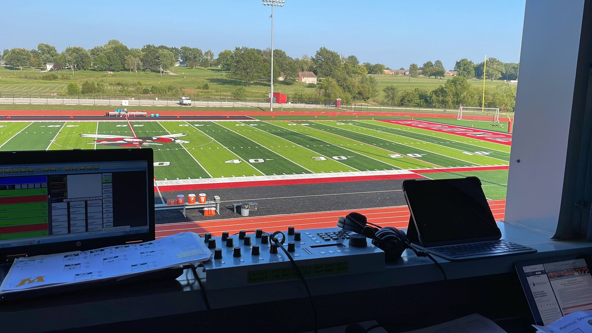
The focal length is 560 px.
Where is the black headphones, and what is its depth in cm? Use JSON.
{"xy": [377, 235], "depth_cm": 119.2}
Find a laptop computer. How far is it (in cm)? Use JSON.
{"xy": [454, 220], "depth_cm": 132.7}
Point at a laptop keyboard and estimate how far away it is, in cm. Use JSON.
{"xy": [479, 249], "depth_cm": 129.1}
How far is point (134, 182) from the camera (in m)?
1.086
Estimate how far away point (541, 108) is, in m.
1.683
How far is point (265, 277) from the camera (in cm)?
101.9
